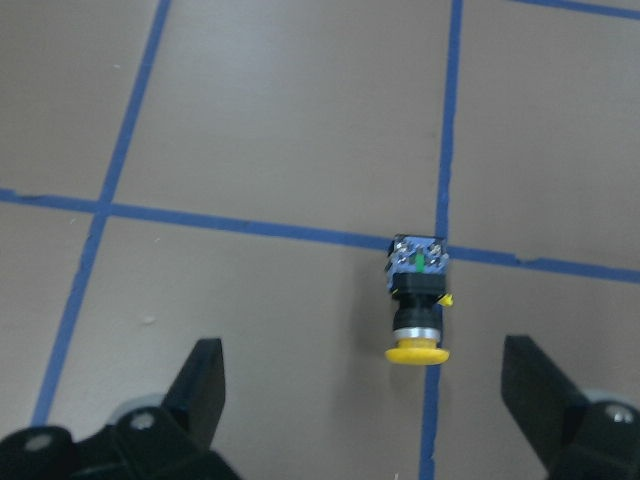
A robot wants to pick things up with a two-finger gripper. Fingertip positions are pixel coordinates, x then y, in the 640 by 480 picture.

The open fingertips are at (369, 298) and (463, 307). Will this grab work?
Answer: Yes

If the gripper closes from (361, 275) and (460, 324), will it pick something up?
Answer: Yes

